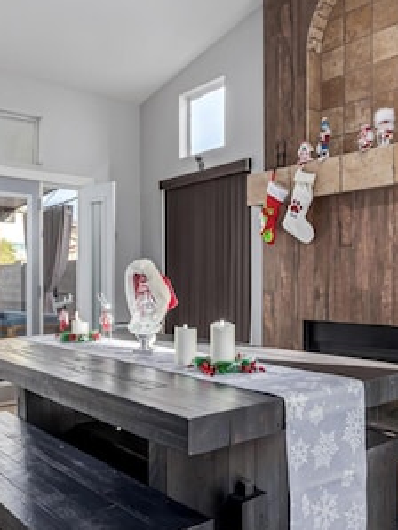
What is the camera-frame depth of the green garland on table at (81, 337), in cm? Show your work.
Opposite edges: (57, 336), (101, 336)
Real size across the line of sight ≈ 22.1 cm
Size in the image = 101 − 57 = 44 px
Focal length ≈ 560 px
Distance = focal length × real size ÷ size in the image = 560 × 22.1 ÷ 44 = 281.3 cm
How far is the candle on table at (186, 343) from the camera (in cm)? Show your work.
Opposite edges: (185, 324), (185, 366)
Real size across the line of sight ≈ 15.5 cm
Size in the image = 366 − 324 = 42 px
Distance = focal length × real size ÷ size in the image = 560 × 15.5 ÷ 42 = 206.7 cm
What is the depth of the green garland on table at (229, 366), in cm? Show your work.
Opposite edges: (194, 366), (261, 364)
Real size across the line of sight ≈ 22.7 cm
Size in the image = √((261 − 194)² + (366 − 364)²) = 67 px
Distance = focal length × real size ÷ size in the image = 560 × 22.7 ÷ 67 = 189.7 cm
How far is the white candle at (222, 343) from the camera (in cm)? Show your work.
Opposite edges: (221, 319), (222, 362)
Real size across the line of sight ≈ 15.1 cm
Size in the image = √((222 − 221)² + (362 − 319)²) = 43 px
Distance = focal length × real size ÷ size in the image = 560 × 15.1 ÷ 43 = 196.7 cm
